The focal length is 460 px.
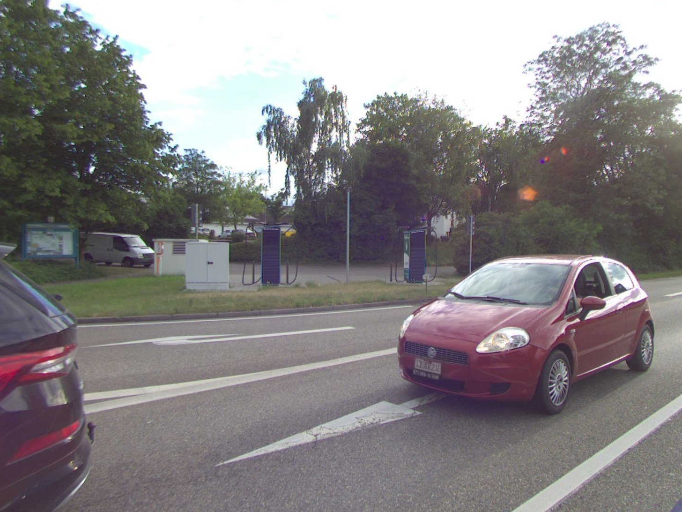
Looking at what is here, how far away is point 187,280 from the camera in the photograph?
1612 cm

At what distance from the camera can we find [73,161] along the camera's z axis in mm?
21390

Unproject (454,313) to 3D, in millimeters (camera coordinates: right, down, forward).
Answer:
(1142, 562, 4709)

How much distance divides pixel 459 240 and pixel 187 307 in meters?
17.1

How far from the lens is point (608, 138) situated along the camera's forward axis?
31050mm

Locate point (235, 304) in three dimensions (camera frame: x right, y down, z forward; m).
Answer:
(-2.74, 1.21, 12.02)

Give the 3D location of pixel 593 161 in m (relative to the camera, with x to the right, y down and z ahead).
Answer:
(16.80, -6.04, 31.18)

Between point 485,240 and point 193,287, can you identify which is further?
point 485,240

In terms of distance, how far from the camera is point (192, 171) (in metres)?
48.3

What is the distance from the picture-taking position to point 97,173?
24.3 metres

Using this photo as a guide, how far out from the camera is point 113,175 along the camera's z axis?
22.6 meters

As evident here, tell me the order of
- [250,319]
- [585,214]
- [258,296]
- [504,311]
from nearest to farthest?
1. [504,311]
2. [250,319]
3. [258,296]
4. [585,214]

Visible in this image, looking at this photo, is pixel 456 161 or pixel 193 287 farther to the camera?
pixel 456 161

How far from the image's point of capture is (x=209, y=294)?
45.9 ft

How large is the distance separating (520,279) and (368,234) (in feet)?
101

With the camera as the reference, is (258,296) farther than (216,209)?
No

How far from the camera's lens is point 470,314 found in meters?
4.58

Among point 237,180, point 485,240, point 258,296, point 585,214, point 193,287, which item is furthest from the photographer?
point 237,180

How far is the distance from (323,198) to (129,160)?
17219 mm

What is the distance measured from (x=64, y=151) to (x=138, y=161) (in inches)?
200

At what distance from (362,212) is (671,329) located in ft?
95.5

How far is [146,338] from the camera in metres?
8.05

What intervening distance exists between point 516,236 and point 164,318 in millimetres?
20764
